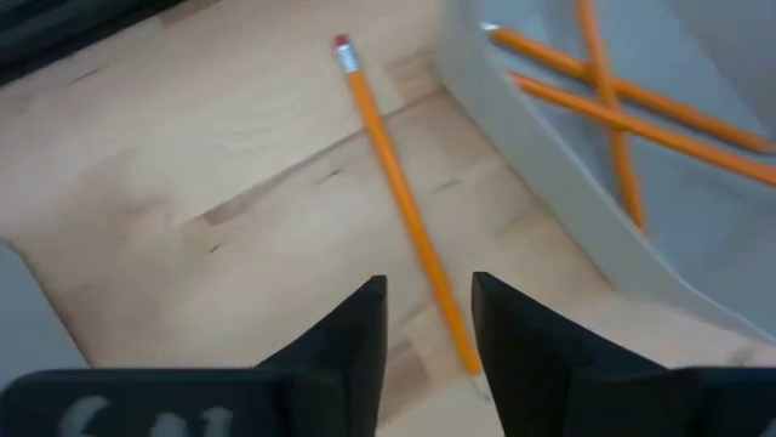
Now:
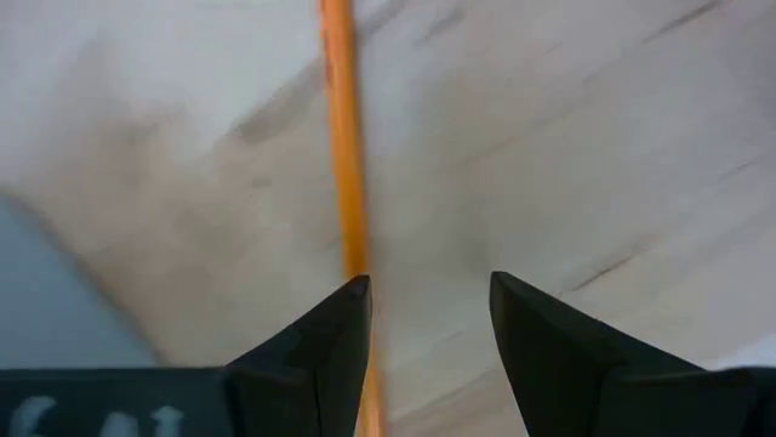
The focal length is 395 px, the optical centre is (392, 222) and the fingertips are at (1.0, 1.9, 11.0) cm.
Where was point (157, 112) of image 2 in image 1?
[150, 198]
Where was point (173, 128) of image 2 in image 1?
[160, 209]
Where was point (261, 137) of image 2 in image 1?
[219, 220]
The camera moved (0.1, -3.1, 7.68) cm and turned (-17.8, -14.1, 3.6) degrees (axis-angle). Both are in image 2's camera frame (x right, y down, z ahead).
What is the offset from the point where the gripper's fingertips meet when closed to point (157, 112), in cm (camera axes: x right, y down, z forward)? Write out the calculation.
In image 1: (150, 198)
Lens distortion: small
With the camera's turn undone = (150, 198) rotated by (17.8, 14.1, -3.6) degrees = (254, 90)
Shift in x = 254 − 157 = 97 px
Pixels from centre = 254 − 392 = -138 px
Depth = (focal length × move right − pixels from centre × move ahead) ÷ shift = (395 × 0.1 − (-138) × 7.68) ÷ 97 = (39.5 − (-1059.84)) ÷ 97 = 1099.34 ÷ 97 = 11.3 cm
Right of the camera = (x − centre x) × depth ÷ focal length = (157 − 392) × 11.3 ÷ 395 = -6.7 cm
Down from the camera = (y − centre y) × depth ÷ focal length = (112 − 222) × 11.3 ÷ 395 = -3.1 cm
From the fingertips = (right, down, depth) − fingertips = (-6.7, -3.1, 11.3) − (1.0, 1.9, 11.0) = (-7.7, -5.0, 0.3) cm
Is that point where the fingertips would close? no
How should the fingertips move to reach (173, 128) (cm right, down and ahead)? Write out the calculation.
In image 1: (160, 209)
Lens distortion: small
With the camera's turn undone = (160, 209) rotated by (17.8, 14.1, -3.6) degrees = (264, 100)
Shift in x = 264 − 173 = 91 px
Pixels from centre = 264 − 392 = -128 px
Depth = (focal length × move right − pixels from centre × move ahead) ÷ shift = (395 × 0.1 − (-128) × 7.68) ÷ 91 = (39.5 − (-983.04)) ÷ 91 = 1022.54 ÷ 91 = 11.2 cm
Right of the camera = (x − centre x) × depth ÷ focal length = (173 − 392) × 11.2 ÷ 395 = -6.2 cm
Down from the camera = (y − centre y) × depth ÷ focal length = (128 − 222) × 11.2 ÷ 395 = -2.7 cm
From the fingertips = (right, down, depth) − fingertips = (-6.2, -2.7, 11.2) − (1.0, 1.9, 11.0) = (-7.2, -4.6, 0.2) cm
Is that point where the fingertips would close? no
